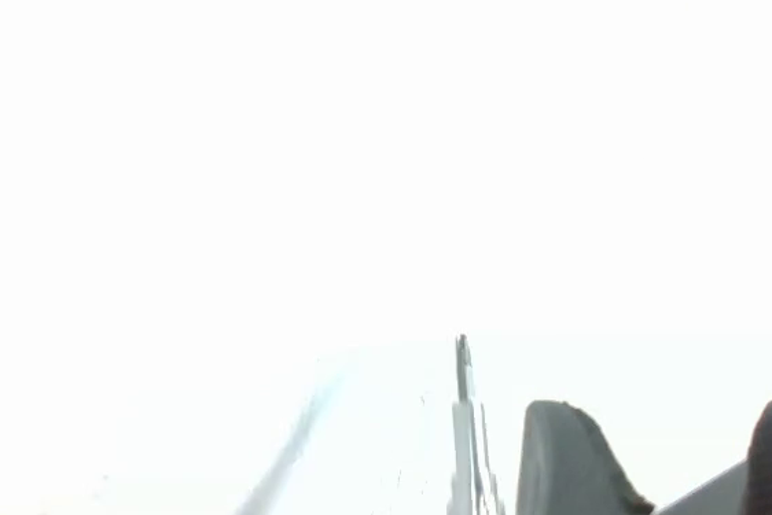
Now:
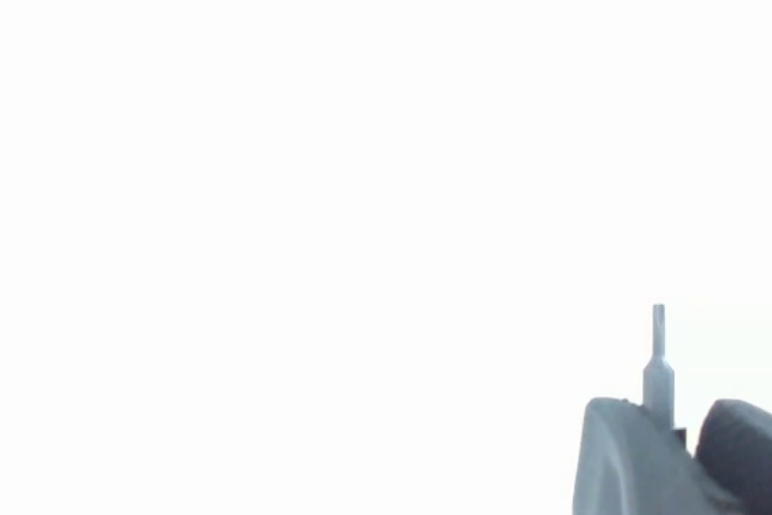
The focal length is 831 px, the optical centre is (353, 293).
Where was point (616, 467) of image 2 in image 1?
on the gripper
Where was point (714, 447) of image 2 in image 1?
on the gripper
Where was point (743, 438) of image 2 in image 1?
on the gripper
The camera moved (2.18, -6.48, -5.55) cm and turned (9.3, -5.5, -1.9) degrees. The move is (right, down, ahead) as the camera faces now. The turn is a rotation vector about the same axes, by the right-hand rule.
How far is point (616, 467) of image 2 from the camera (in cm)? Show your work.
In image 1: it moves with the camera, so can't triangulate
Depth by eye ≈ 9.7 cm
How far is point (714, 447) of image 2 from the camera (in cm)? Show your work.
In image 1: it moves with the camera, so can't triangulate
Depth by eye ≈ 10.3 cm
